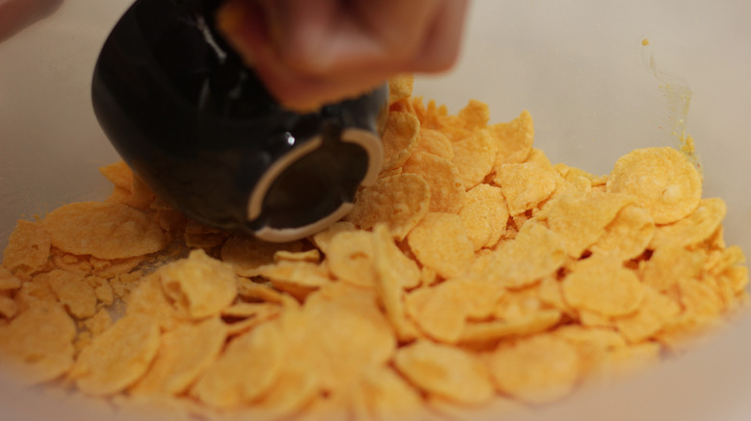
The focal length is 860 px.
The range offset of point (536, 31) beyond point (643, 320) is 73 mm.
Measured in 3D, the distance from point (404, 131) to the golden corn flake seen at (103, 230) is 83 mm.
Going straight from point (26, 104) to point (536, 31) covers 150 mm.
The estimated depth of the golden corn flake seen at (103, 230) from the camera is 221 mm.
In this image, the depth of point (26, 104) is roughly 237 mm.
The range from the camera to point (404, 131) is 231 mm.
